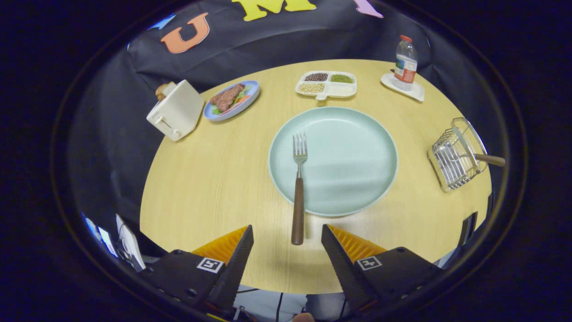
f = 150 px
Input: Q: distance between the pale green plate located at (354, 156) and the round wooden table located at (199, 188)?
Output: approx. 30.9 cm
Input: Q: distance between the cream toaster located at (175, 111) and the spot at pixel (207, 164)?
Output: approx. 22.6 cm
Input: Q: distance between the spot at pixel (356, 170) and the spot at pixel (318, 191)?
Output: approx. 7.1 cm
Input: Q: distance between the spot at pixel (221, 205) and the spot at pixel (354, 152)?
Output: approx. 25.4 cm
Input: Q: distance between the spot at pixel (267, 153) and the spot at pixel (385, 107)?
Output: approx. 29.6 cm
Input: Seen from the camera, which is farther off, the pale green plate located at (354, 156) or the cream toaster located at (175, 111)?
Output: the cream toaster
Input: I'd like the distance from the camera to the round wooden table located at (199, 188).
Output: approx. 27.0 cm
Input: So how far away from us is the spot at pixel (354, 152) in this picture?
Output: approx. 22.5 cm
